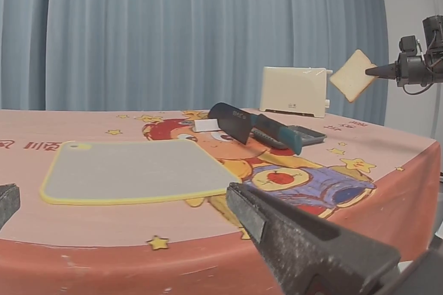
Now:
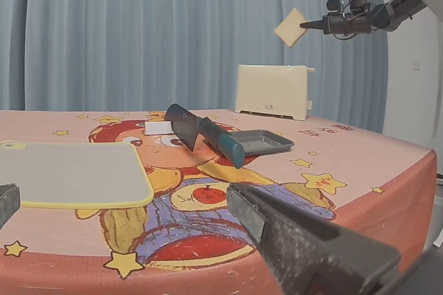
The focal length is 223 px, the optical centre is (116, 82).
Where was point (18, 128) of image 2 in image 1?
[68, 128]
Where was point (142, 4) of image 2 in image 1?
[162, 6]
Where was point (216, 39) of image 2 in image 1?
[231, 41]
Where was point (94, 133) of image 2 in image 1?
[147, 132]
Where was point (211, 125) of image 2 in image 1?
[268, 120]
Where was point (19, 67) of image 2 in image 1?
[39, 68]
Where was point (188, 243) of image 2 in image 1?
hidden
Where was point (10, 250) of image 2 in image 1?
[153, 245]
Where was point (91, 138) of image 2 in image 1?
[147, 136]
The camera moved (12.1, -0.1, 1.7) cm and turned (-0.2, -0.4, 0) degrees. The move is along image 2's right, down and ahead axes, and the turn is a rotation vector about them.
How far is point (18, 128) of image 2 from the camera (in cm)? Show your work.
Match in image 1: (68, 128)
Lens distortion: too large to triangulate
Depth: about 49.8 cm
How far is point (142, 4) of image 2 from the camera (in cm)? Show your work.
Match in image 1: (162, 6)
Lens distortion: small
With the camera's turn undone = (162, 6) rotated by (0.2, 0.4, 0) degrees = (164, 5)
Parallax in x = 164 - 142 = 22 px
Pixels from centre = 164 - 116 = 48 px
Depth = (focal length * move right - pixels from centre * move ahead) / parallax = (223 * 12.1 - 48 * 1.7) / 22 = (2698.3 - 81.6) / 22 = 2616.7 / 22 = 118.9 cm
